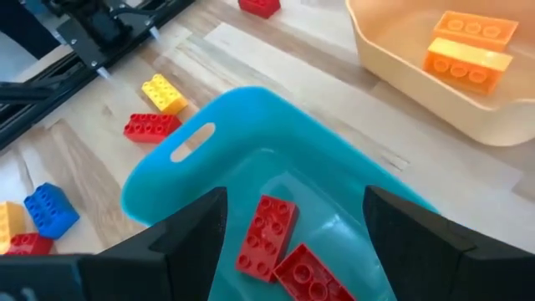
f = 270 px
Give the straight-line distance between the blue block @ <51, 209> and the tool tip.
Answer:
31.6 centimetres
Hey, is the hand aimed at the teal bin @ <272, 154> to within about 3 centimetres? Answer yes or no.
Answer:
no
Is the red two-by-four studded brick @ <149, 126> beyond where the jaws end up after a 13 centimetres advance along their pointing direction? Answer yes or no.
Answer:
yes
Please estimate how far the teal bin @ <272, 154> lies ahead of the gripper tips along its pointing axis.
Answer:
16.0 centimetres
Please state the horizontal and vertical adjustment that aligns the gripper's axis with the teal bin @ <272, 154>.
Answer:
left: 1.0 centimetres and down: 4.4 centimetres
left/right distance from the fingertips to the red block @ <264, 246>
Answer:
left: 1.6 centimetres
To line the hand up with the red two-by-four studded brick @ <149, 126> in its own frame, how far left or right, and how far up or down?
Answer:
left: 15.6 centimetres and down: 3.0 centimetres
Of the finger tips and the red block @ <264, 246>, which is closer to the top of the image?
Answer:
the finger tips
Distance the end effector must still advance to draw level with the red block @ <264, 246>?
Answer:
7.8 centimetres
